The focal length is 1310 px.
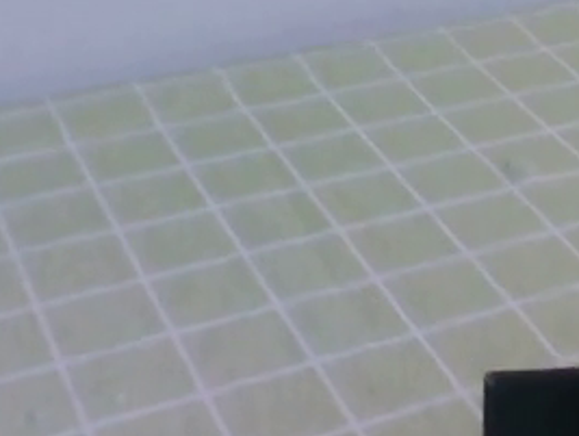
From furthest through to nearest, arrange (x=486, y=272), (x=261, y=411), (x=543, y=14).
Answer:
(x=543, y=14) > (x=486, y=272) > (x=261, y=411)

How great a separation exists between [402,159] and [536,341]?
14.9 centimetres

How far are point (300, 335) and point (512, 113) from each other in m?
0.217

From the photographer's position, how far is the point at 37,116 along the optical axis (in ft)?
2.277

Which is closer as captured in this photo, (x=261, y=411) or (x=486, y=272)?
(x=261, y=411)

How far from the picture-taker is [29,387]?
0.525m

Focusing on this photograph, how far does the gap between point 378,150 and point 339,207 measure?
56 mm

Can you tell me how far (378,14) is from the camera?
77.0 cm

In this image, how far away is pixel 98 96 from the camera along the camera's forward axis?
71.2 centimetres

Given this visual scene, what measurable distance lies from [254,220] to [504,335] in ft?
0.441

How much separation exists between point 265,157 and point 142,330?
143 mm

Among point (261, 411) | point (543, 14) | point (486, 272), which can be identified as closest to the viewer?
point (261, 411)

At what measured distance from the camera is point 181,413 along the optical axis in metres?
0.514

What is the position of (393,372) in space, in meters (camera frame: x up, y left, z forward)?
(-0.062, -0.042, 0.533)

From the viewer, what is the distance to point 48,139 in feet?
2.217

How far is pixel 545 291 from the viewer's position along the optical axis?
575 millimetres

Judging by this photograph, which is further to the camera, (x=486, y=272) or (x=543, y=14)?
(x=543, y=14)

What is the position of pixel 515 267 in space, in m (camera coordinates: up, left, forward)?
(-0.023, -0.102, 0.589)

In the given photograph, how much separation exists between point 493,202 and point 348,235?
0.252 ft

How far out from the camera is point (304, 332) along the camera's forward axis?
21.76 inches

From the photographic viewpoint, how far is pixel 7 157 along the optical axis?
26.06 inches

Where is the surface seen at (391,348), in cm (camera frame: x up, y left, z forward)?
(-5.4, -4.2, 54.5)

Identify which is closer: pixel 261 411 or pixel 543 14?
pixel 261 411
